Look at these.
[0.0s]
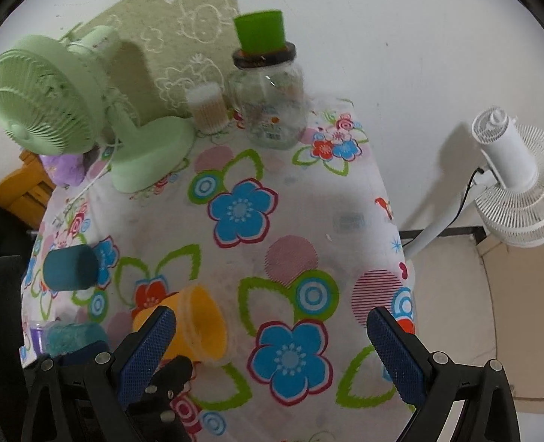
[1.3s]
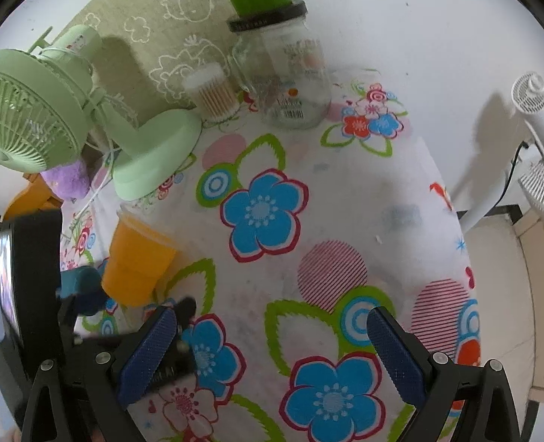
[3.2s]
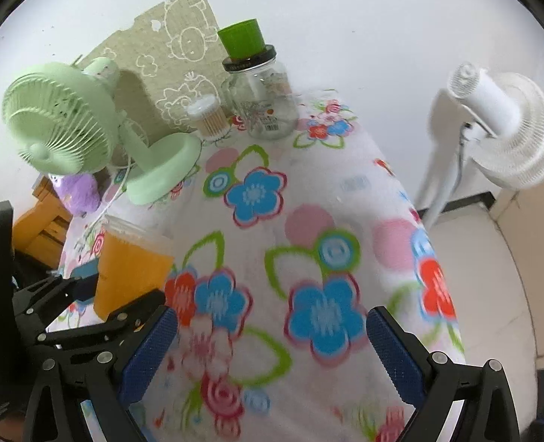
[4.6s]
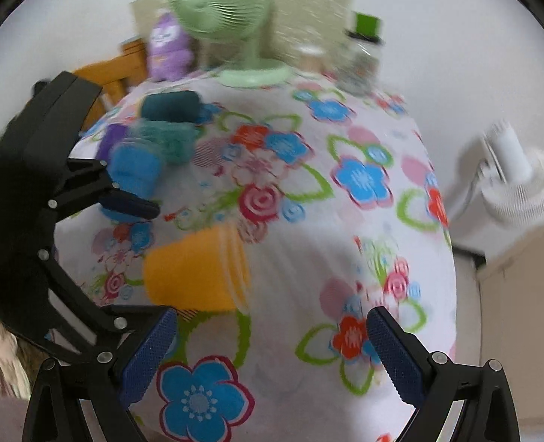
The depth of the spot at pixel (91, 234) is 0.232 m.
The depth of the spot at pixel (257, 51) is 0.413 m.
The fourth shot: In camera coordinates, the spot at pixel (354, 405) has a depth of 0.136 m.
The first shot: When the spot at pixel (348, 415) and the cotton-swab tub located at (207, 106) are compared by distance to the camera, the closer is the spot at pixel (348, 415).
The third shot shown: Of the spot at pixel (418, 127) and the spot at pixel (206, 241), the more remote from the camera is the spot at pixel (418, 127).
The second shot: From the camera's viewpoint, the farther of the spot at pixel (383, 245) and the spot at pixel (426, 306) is the spot at pixel (383, 245).
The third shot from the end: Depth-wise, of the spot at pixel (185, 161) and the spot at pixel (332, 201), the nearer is the spot at pixel (332, 201).
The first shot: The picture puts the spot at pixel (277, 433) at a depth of 0.146 m.
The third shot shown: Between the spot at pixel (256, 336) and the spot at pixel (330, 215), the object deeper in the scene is the spot at pixel (330, 215).
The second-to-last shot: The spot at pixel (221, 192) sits 0.313 m from the camera.
